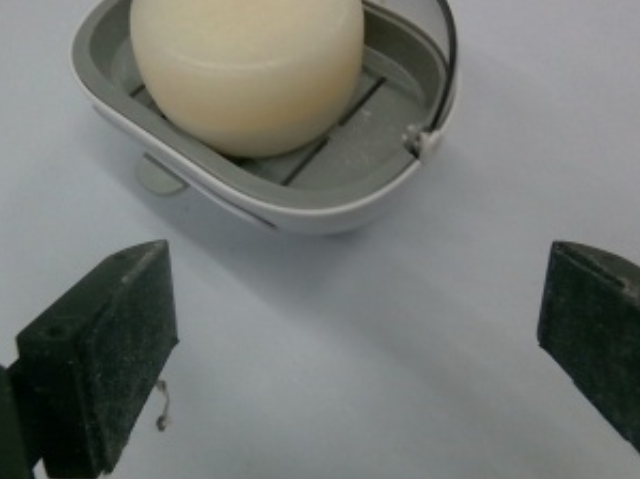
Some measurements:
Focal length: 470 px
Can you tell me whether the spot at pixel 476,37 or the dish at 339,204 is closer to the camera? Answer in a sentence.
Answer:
Checking the spot at pixel 476,37 against the dish at 339,204, the one with less depth is the dish at 339,204.
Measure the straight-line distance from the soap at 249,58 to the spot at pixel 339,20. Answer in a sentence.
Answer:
In the real scene, the soap at 249,58 and the spot at pixel 339,20 are separated by 0.027 metres, point to point.
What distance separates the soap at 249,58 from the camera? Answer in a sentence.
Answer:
The soap at 249,58 has a depth from the camera of 0.120 metres.
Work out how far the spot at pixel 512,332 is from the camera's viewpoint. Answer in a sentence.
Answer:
The camera sees the spot at pixel 512,332 at a depth of 0.151 metres.
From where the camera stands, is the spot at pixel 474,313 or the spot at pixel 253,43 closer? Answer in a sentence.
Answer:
Between the spot at pixel 474,313 and the spot at pixel 253,43, the one closer to the camera is the spot at pixel 253,43.
